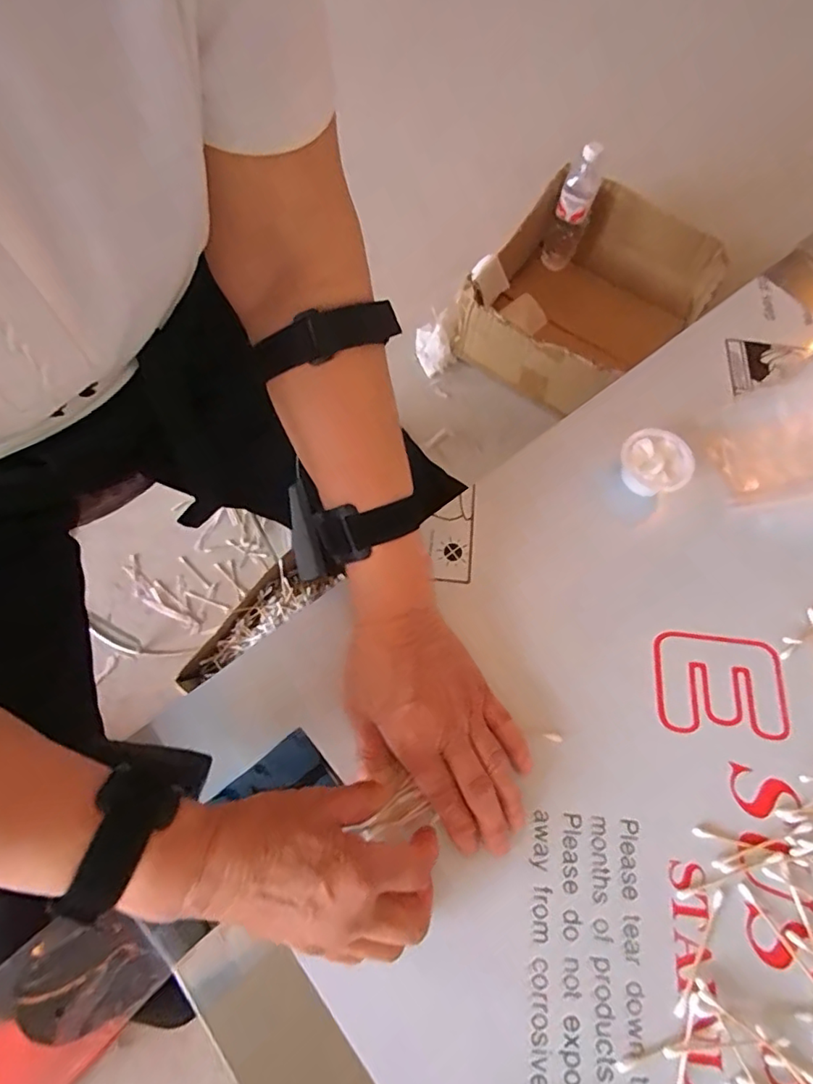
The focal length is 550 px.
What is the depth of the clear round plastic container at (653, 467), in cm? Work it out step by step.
Edges: (620, 463), (696, 463)
Real span ≈ 6.0 cm
Span in pixels = 696 − 620 = 76 px
Depth = focal length × real span ÷ span in pixels = 550 × 6.0 ÷ 76 = 43.4 cm
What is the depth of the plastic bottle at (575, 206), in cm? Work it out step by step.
Edges: (596, 142), (551, 270)
Real span ≈ 26.0 cm
Span in pixels = √((596 − 551)² + (270 − 142)²) = 136 px
Depth = focal length × real span ÷ span in pixels = 550 × 26.0 ÷ 136 = 105.1 cm
